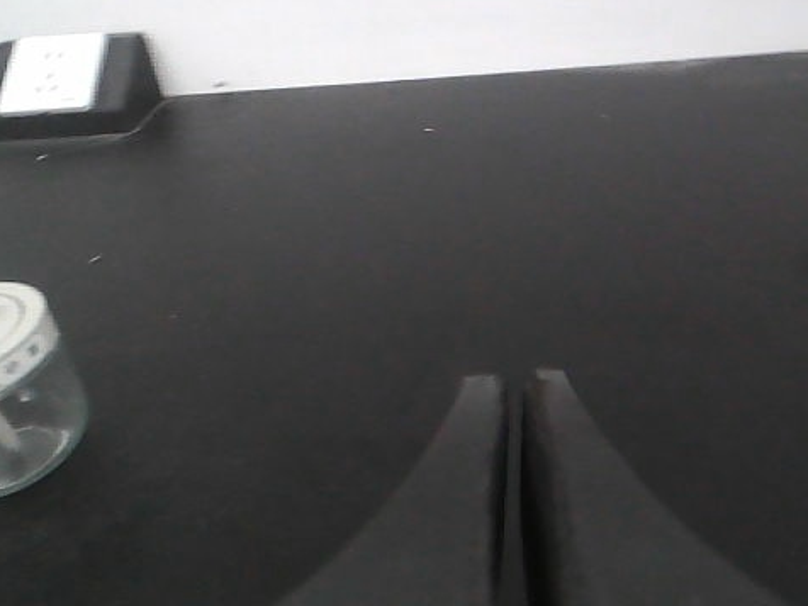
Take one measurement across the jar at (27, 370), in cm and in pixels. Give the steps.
True size ≈ 9.7 cm
Opposite edges: (27, 286), (27, 484)
Apparent size = 484 - 286 = 198 px
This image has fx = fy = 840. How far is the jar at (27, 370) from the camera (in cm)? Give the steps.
Distance from the camera = focal length * true size / apparent size = 840 * 9.7 / 198 = 41.2 cm
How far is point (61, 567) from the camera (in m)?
0.388
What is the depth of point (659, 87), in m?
0.809
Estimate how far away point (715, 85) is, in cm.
80.1
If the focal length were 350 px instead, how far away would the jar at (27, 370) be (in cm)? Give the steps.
Distance from the camera = focal length * true size / apparent size = 350 * 9.7 / 198 = 17.1 cm
